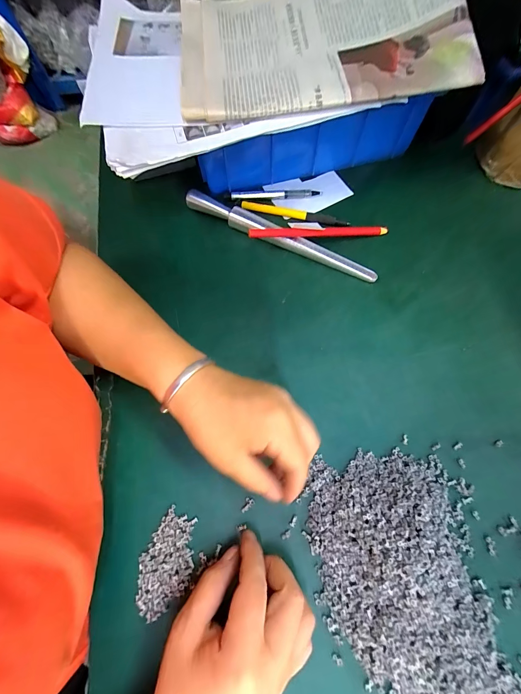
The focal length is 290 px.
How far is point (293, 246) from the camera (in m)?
0.325
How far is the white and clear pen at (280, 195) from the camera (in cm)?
35.8
